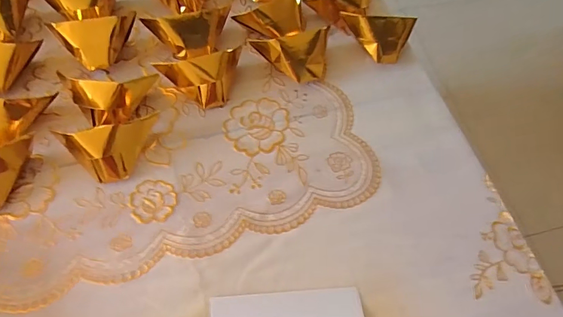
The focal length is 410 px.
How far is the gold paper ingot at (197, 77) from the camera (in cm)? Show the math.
Edges: (151, 65), (242, 46)
True size ≈ 10.7 cm
Apparent size = √((242 − 151)² + (65 − 46)²) = 93 px
Depth = focal length × true size / apparent size = 410 × 10.7 / 93 = 47.2 cm
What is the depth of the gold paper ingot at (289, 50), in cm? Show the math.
Edges: (248, 43), (330, 28)
True size ≈ 9.9 cm
Apparent size = √((330 − 248)² + (43 − 28)²) = 83 px
Depth = focal length × true size / apparent size = 410 × 9.9 / 83 = 48.9 cm
